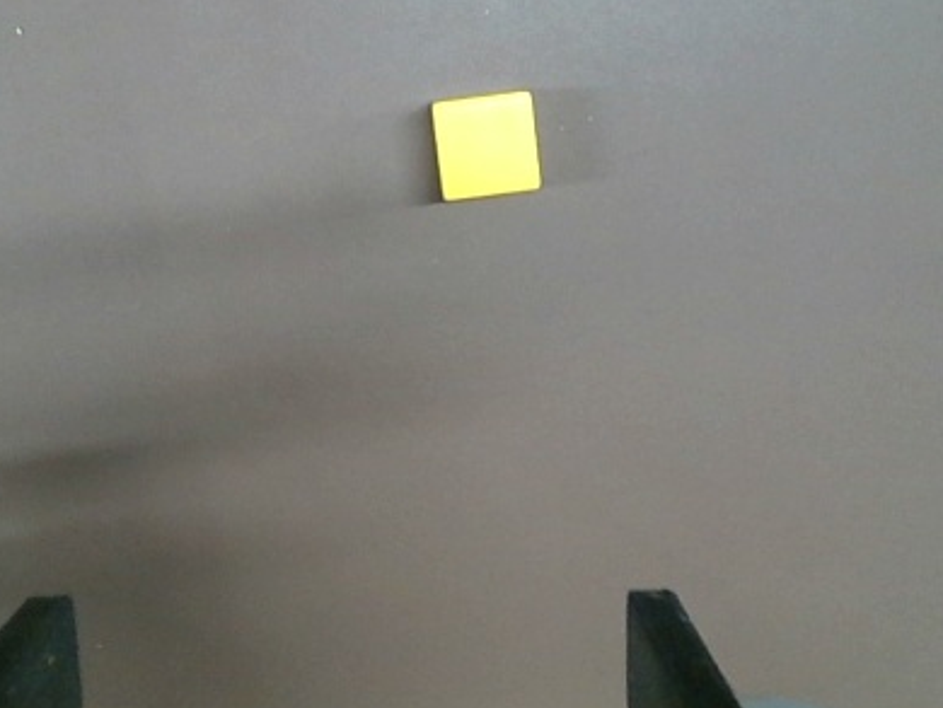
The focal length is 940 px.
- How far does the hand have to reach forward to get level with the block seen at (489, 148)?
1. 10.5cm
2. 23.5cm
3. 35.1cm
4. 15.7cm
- 3.
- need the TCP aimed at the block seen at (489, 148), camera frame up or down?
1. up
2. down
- 1.
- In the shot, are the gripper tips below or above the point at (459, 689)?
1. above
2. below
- 1.
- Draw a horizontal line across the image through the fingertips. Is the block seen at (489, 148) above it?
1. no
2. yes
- 2.
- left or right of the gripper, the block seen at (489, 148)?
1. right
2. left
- 1.
